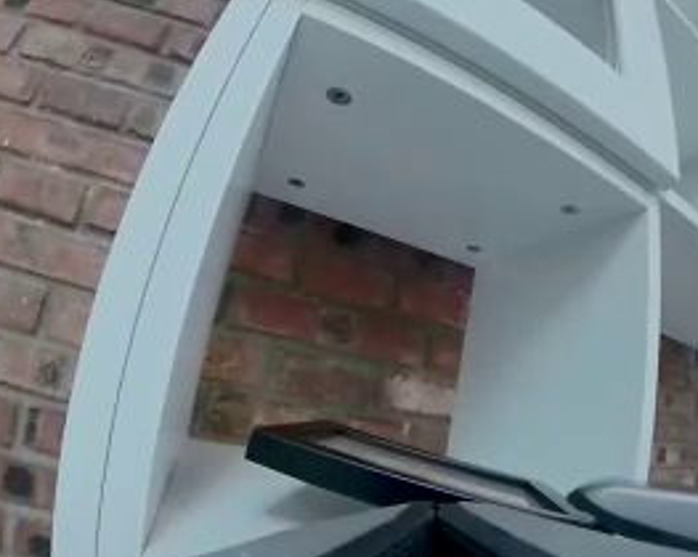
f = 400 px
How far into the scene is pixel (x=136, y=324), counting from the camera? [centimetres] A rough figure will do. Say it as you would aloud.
thirteen centimetres
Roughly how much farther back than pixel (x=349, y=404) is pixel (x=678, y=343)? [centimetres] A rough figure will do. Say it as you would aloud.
twenty-two centimetres
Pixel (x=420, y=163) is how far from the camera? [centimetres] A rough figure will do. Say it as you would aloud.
twenty-seven centimetres
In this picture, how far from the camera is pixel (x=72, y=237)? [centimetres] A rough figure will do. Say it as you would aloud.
forty centimetres
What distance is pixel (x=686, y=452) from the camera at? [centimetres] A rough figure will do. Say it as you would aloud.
sixty-three centimetres
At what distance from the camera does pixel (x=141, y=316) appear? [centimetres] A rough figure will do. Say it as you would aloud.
thirteen centimetres
